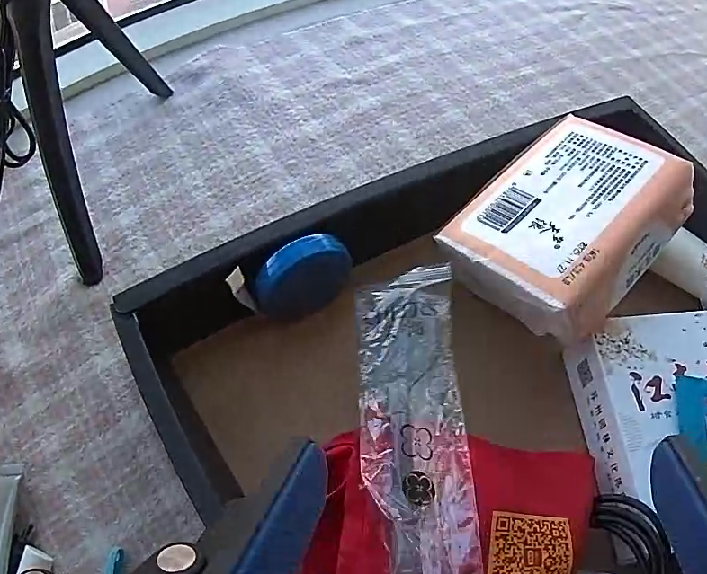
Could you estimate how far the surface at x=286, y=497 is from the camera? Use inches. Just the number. 3.9
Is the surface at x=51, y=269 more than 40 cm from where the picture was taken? No
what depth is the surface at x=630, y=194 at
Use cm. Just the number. 23.0
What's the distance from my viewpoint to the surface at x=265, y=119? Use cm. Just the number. 36.5
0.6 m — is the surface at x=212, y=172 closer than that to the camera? Yes
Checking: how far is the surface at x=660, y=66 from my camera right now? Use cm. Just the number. 45.2
